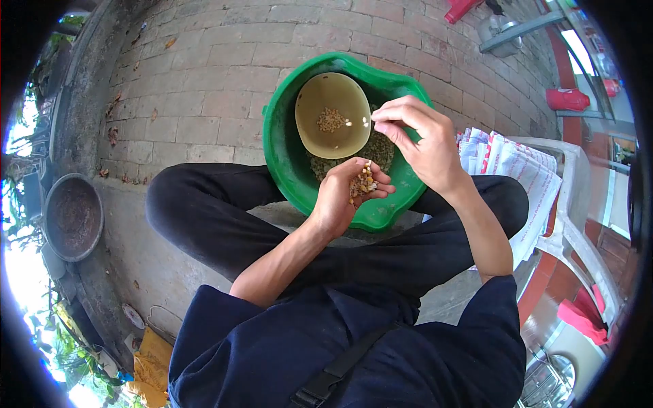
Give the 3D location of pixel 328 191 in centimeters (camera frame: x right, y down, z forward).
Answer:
(0.5, -1.6, 27.9)

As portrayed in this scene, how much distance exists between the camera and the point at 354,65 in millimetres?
436

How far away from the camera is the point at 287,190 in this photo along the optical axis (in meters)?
0.516

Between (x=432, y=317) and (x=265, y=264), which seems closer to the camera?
(x=265, y=264)

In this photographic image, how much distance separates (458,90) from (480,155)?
377 millimetres

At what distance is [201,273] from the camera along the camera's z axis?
70.2 centimetres

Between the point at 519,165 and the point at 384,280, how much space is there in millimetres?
456

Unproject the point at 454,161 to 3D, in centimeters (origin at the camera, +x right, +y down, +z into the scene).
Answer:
(14.8, -4.7, 20.1)

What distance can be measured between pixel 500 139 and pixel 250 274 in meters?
0.655

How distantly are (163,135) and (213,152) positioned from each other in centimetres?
26.4

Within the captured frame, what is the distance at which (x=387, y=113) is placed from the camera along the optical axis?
0.694ft

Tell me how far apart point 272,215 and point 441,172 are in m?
0.569

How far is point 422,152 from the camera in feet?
0.701

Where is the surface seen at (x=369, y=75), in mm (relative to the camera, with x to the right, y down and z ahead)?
(115, -325, 454)

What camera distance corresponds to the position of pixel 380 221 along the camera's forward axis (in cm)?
53.4

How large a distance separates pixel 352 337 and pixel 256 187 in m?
0.382

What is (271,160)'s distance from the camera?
492mm

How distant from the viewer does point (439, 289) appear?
2.468ft

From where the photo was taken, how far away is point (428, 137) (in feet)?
0.635
